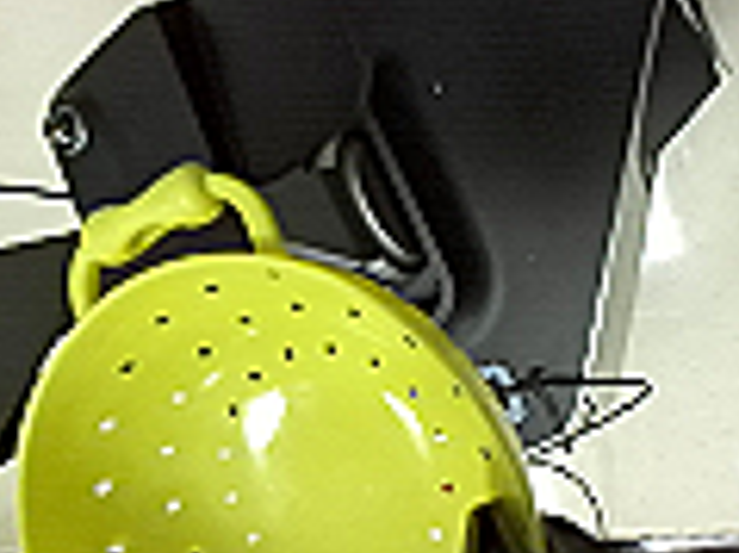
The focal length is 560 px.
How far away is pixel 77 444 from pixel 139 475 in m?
0.018

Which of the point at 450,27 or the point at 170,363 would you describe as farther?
the point at 450,27

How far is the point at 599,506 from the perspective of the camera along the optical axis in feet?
2.548

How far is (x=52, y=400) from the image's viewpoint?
0.486 feet

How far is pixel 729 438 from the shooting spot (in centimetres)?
68.9

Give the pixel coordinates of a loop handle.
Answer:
[189, 201]

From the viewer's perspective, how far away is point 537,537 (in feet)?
0.383

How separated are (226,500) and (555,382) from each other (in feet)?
1.012

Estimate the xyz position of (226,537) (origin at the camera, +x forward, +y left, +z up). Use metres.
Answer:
(0.160, 0.039, -0.073)

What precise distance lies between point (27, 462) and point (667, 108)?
0.455m

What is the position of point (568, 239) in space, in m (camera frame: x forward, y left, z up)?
(0.400, -0.146, 0.027)

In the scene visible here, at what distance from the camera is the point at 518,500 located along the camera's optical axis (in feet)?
0.427

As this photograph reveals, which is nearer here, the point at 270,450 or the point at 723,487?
the point at 270,450

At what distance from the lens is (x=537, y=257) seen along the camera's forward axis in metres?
0.412

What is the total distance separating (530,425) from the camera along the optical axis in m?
0.430

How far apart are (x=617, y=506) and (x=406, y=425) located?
2.551 feet

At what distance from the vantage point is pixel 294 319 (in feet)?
0.495

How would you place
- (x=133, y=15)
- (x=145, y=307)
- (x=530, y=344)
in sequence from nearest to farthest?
(x=145, y=307), (x=530, y=344), (x=133, y=15)
